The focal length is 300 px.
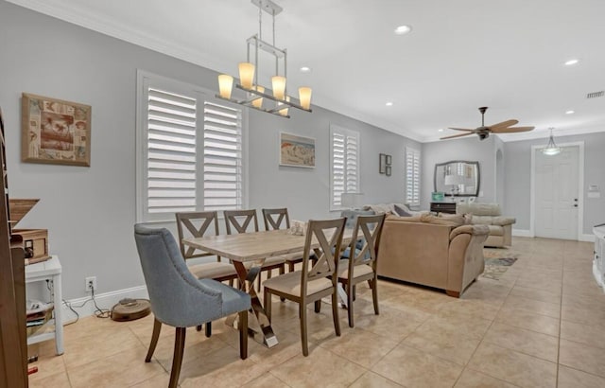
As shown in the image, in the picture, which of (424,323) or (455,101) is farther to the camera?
(455,101)

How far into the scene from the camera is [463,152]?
7848mm

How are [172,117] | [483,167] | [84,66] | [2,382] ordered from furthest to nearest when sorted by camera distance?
[483,167] > [172,117] > [84,66] > [2,382]

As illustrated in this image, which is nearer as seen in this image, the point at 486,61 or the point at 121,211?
the point at 121,211

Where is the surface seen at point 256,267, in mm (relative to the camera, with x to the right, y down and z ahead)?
(-364, 581, 2410)

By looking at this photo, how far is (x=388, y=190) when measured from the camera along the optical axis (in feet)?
22.8

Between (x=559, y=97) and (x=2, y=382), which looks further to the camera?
(x=559, y=97)

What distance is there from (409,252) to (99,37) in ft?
12.9

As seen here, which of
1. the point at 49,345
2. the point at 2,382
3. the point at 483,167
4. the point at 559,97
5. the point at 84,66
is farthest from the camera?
the point at 483,167

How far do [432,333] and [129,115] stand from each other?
3.38 metres

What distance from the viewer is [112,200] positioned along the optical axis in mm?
2867

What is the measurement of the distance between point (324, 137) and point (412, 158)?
3.88 metres

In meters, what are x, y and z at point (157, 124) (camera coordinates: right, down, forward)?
(-1.49, -0.72, 3.13)

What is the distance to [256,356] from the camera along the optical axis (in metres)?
2.14

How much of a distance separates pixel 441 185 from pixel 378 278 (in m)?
5.13

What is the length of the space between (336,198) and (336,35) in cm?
288

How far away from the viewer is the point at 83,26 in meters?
2.70

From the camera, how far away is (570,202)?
730 centimetres

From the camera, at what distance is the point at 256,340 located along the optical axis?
2.35 m

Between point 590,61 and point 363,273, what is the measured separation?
12.1 ft

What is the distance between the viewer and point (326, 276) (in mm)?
2430

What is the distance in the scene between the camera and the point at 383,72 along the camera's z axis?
3.99m

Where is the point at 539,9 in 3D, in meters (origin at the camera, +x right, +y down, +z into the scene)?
(2.00, -1.55, 2.57)
